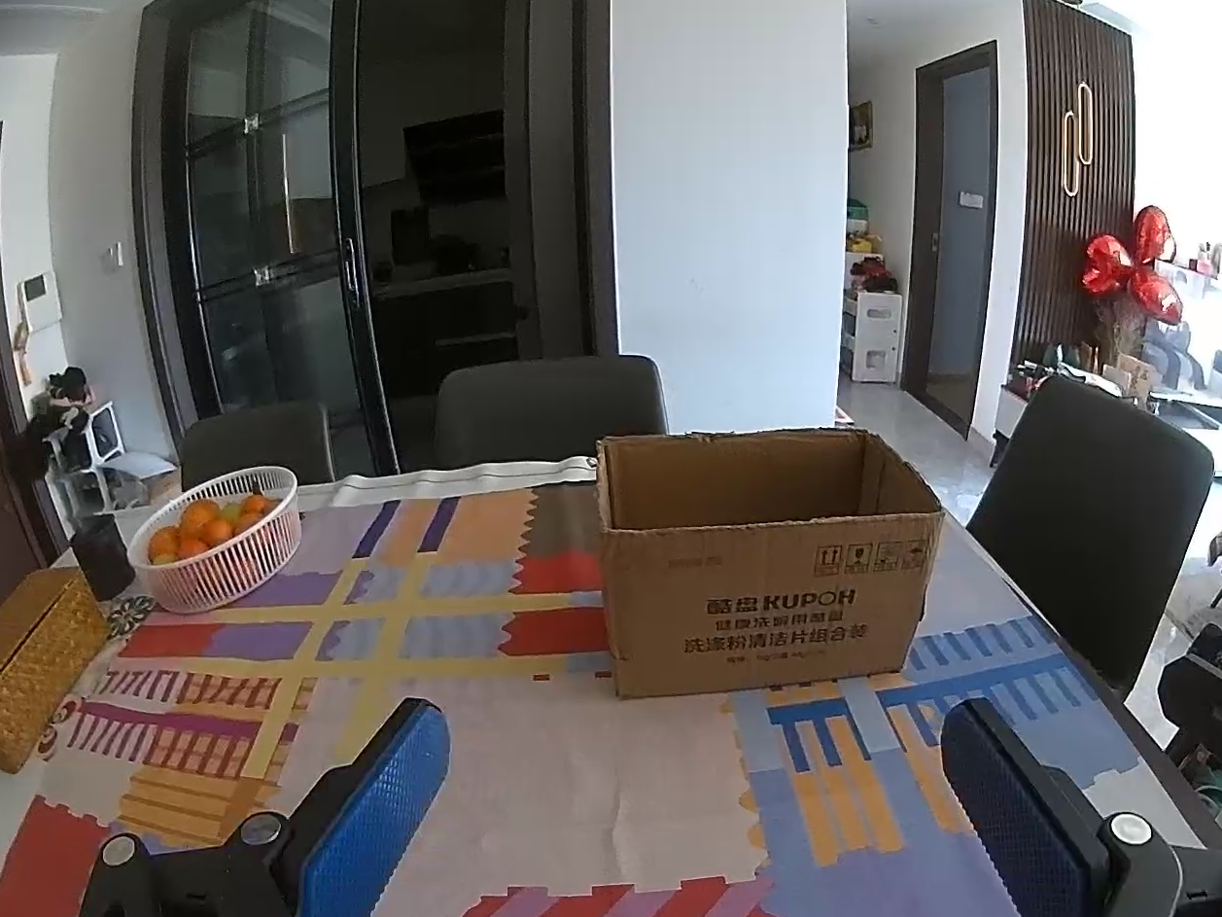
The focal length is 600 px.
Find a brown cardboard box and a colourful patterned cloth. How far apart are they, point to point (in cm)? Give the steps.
Brown cardboard box: pixel (758, 559), depth ≈ 38.2 cm
Colourful patterned cloth: pixel (715, 910), depth ≈ 29.4 cm
Offset in the image plane ≈ 20.1 cm
Depth offset = 38.2 - 29.4 = 8.8 cm
Total distance = sqrt(offset in the image plane^2 + depth offset^2) = sqrt(20.1^2 + 8.8^2) = 21.9 cm
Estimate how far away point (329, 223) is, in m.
1.323
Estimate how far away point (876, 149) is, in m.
3.410
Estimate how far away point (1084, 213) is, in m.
2.002
